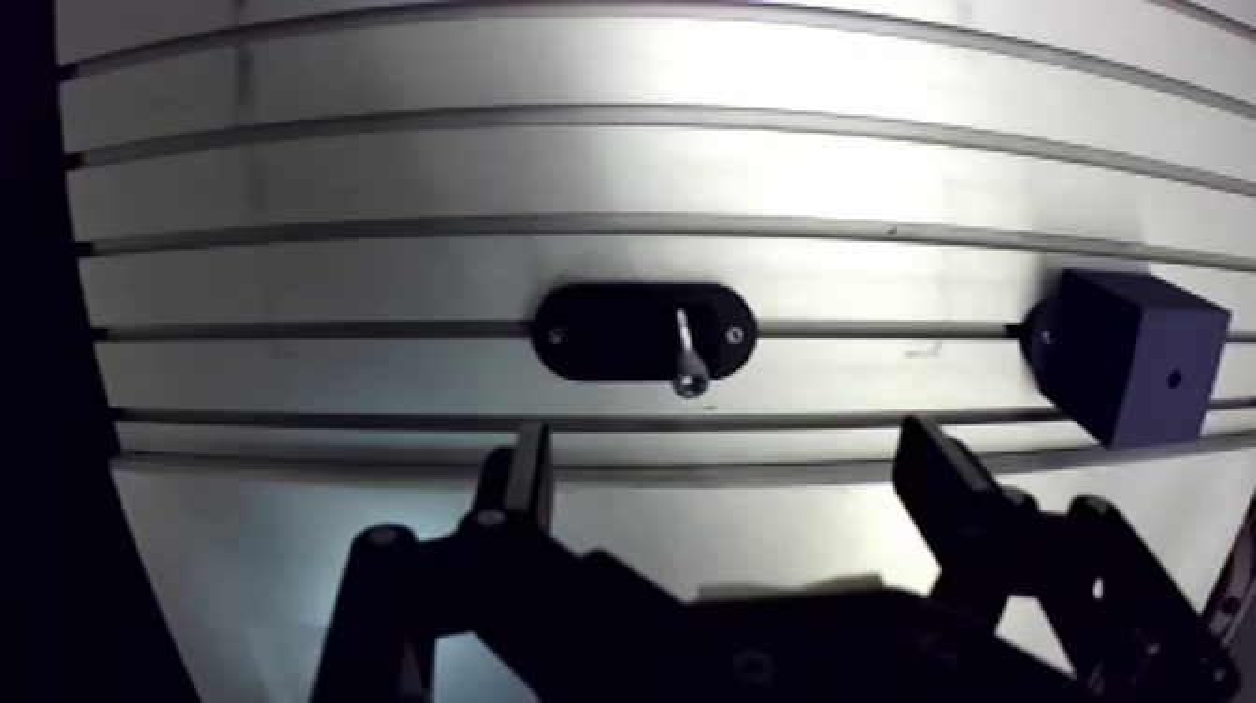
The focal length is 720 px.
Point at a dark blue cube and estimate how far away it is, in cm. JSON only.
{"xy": [1127, 356], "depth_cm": 27.6}
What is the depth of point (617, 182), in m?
0.315
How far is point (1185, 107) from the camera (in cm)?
29.2
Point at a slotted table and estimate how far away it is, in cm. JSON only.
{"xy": [559, 167], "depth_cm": 31.2}
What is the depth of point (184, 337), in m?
0.341
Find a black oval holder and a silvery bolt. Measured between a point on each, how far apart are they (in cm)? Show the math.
Black oval holder: pixel (617, 333), depth ≈ 32.3 cm
Silvery bolt: pixel (688, 356), depth ≈ 29.7 cm
Offset in the image plane ≈ 3.1 cm
Depth offset = 32.3 - 29.7 = 2.6 cm
Straight-line distance = sqrt(offset in the image plane^2 + depth offset^2) = sqrt(3.1^2 + 2.6^2) = 4.0 cm
